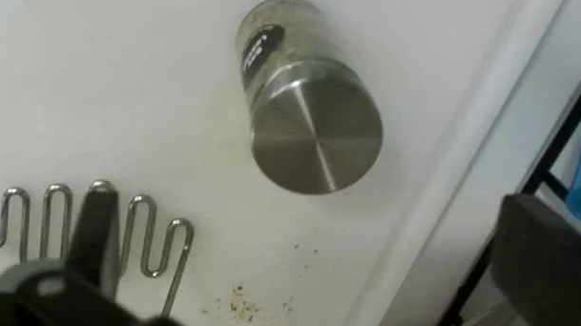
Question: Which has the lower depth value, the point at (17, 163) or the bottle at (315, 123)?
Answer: Pretty sure it's the bottle at (315, 123).

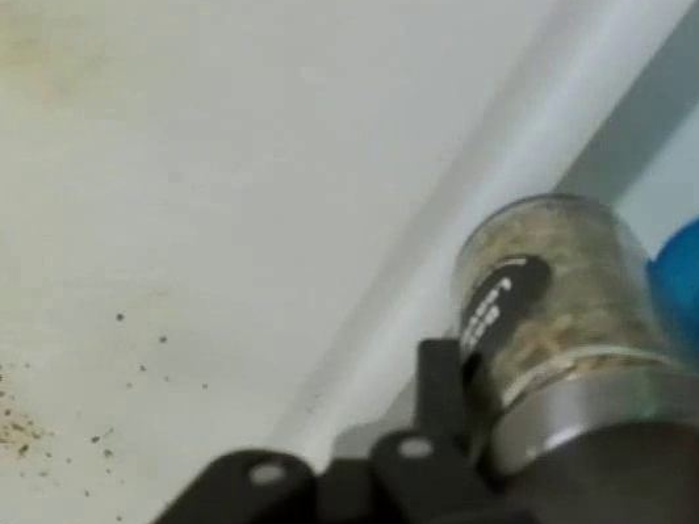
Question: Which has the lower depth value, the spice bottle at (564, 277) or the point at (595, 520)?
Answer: Pretty sure it's the point at (595, 520).

